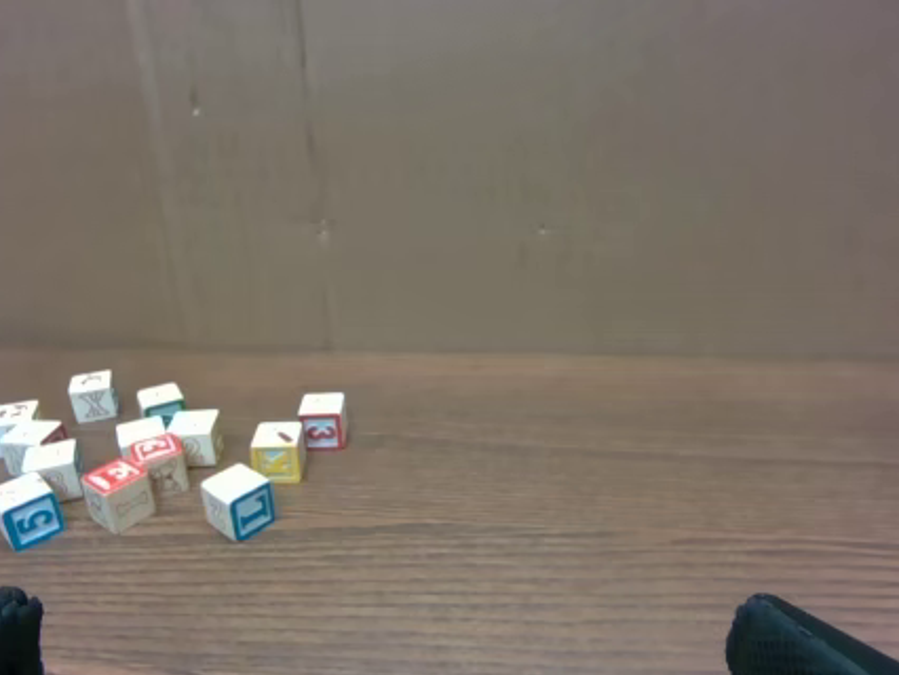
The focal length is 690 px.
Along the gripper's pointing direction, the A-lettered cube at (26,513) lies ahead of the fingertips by 25.9 centimetres.
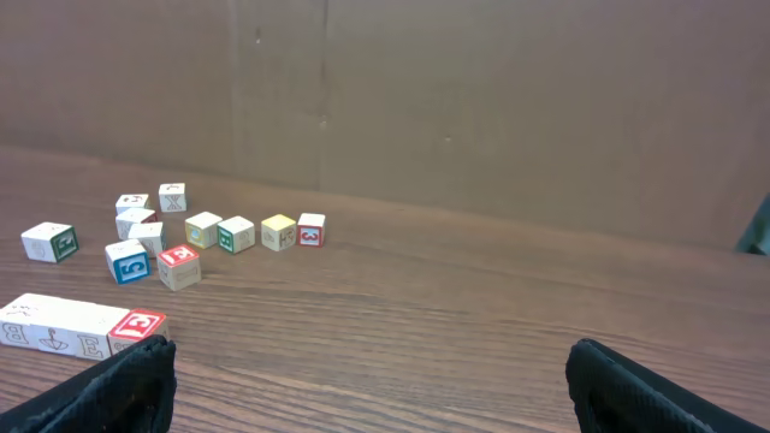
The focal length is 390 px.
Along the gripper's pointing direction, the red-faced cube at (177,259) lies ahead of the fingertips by 25.3 centimetres.
